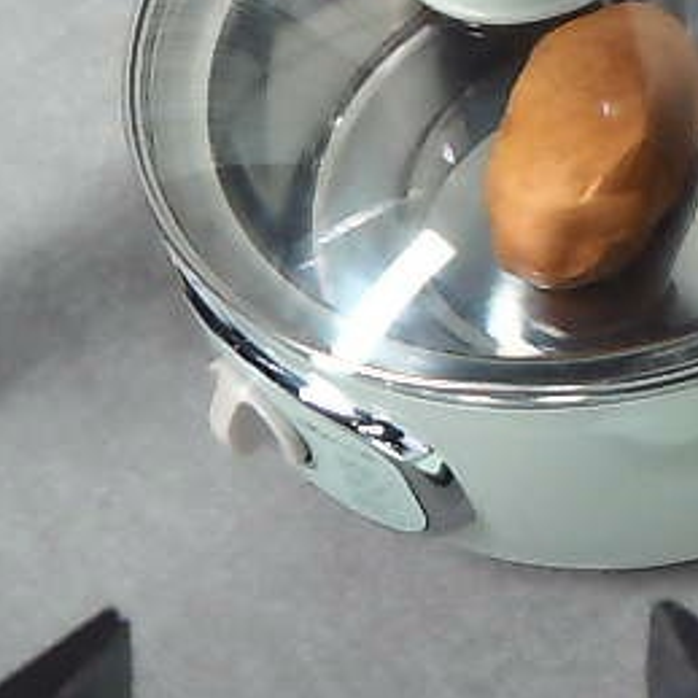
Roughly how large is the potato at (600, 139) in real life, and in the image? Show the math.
Real size ≈ 9.0 cm
Endpoints: (551, 287), (646, 3)
Size in the image = √((646 - 551)² + (287 - 3)²) = 299 px
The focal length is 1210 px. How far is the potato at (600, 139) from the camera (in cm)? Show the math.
Distance = focal length · real size / size in the image = 1210 · 9.0 / 299 = 36.4 cm
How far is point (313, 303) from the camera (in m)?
0.31
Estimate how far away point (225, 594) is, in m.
0.42
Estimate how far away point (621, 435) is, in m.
0.28
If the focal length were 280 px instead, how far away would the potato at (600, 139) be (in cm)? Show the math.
Distance = focal length · real size / size in the image = 280 · 9.0 / 299 = 8.4 cm
